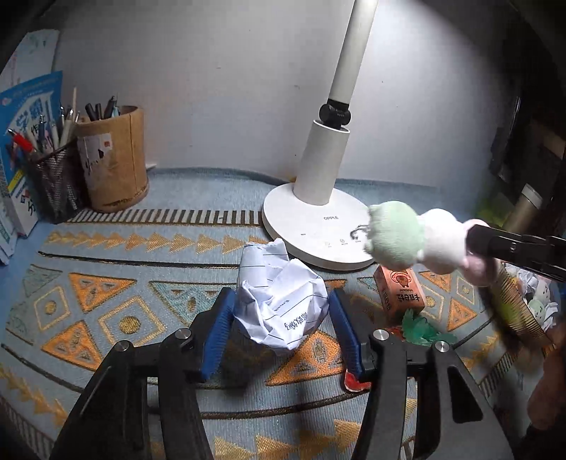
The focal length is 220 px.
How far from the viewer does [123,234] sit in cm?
19.9

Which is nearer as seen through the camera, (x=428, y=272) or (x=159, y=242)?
(x=159, y=242)

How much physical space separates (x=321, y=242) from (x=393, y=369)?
174 millimetres

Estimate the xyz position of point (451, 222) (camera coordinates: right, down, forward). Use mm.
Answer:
(122, -10, 119)

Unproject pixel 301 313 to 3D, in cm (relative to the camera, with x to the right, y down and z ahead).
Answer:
(1.0, 3.6, 9.7)

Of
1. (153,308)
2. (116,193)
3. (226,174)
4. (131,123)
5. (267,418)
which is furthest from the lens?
(226,174)

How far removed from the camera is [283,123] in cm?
28.0

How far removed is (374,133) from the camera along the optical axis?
0.304m

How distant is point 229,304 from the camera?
0.100 metres

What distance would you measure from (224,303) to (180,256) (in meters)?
0.122

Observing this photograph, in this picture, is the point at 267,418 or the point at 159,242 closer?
the point at 267,418

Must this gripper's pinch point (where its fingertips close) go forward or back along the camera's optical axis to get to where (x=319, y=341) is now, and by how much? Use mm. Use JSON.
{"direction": "forward", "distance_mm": 27}

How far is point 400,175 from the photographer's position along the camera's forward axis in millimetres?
362

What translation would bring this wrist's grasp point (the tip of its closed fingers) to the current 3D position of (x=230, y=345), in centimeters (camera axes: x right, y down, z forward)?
(-3.6, 4.6, 1.2)

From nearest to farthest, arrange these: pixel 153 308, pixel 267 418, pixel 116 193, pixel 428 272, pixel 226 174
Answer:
pixel 267 418
pixel 153 308
pixel 116 193
pixel 428 272
pixel 226 174

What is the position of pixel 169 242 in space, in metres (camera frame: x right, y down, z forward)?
(-0.115, 0.007, 0.206)

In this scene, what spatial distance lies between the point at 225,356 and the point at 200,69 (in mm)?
319

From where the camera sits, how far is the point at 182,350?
6.5 centimetres

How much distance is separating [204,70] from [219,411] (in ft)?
1.157

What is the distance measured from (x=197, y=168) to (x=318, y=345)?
0.939 ft

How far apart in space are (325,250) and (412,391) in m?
0.164

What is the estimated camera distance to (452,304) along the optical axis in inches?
8.06

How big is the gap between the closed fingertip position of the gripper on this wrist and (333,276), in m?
0.098

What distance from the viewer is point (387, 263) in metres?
0.134

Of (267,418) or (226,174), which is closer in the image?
(267,418)

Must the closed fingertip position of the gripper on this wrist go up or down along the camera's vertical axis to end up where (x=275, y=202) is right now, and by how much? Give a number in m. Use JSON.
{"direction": "up", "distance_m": 0.077}

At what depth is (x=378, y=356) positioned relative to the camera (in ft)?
0.219
